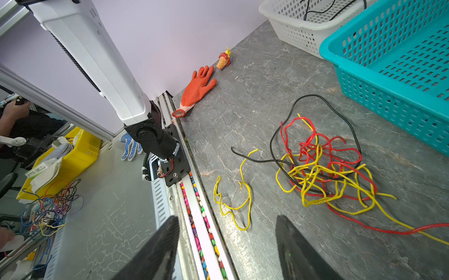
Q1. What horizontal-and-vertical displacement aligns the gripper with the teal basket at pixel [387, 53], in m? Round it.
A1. Aiming the tool tip at the teal basket at pixel [387, 53] without moving forward requires 0.32 m right and 0.08 m up.

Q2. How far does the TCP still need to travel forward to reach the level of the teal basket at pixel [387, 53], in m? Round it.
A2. The remaining forward travel before the fingers are even with the teal basket at pixel [387, 53] is 0.28 m.

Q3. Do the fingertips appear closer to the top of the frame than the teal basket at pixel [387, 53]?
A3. No.

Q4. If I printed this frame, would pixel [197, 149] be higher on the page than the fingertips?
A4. Yes.

